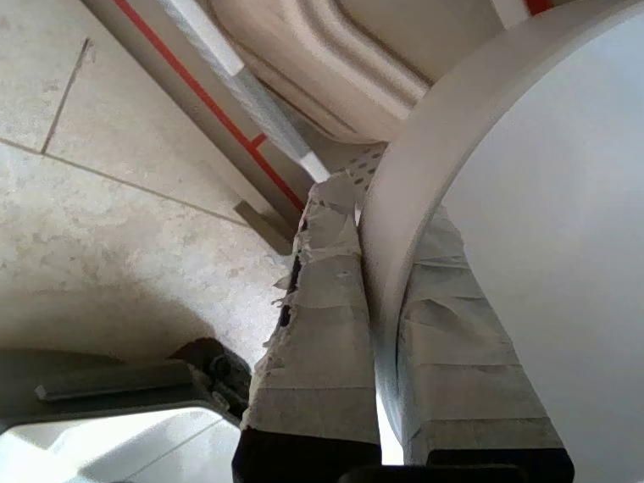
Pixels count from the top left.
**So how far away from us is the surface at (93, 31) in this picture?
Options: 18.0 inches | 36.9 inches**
18.0 inches

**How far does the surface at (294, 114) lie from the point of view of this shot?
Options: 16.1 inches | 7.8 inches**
16.1 inches

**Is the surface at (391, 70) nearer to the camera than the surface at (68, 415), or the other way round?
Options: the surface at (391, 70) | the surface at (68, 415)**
the surface at (391, 70)

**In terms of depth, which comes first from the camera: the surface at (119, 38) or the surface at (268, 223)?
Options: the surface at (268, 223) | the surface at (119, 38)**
the surface at (119, 38)

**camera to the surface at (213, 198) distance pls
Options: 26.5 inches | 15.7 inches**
26.5 inches

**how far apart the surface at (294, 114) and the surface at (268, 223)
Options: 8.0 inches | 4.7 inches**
8.0 inches

